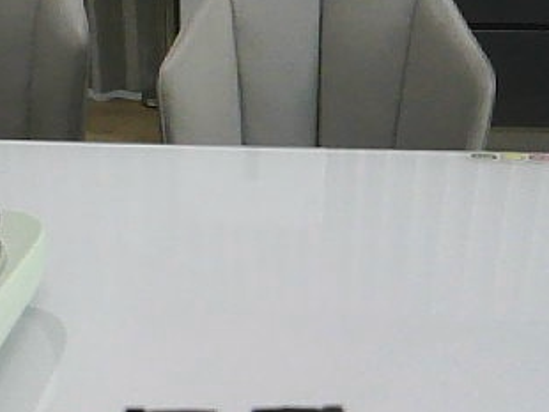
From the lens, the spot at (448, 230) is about 722 millimetres away.
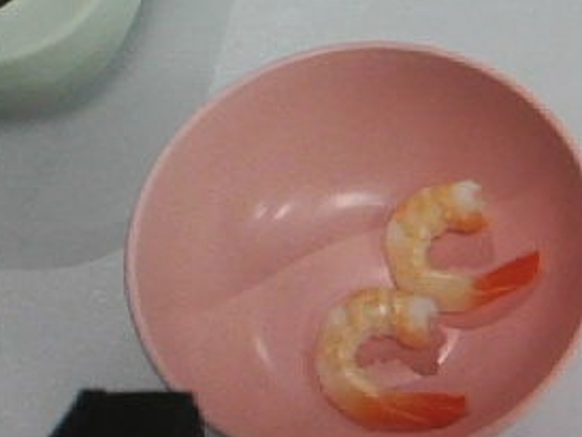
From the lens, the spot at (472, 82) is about 322 millimetres away.
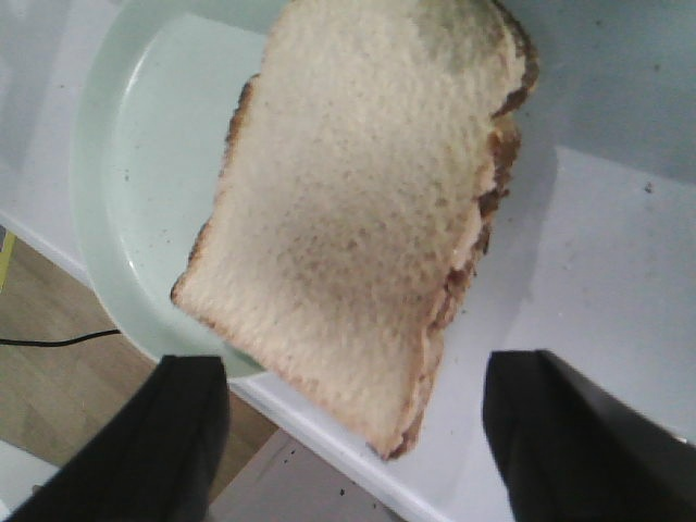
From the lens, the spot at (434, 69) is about 161 millimetres away.
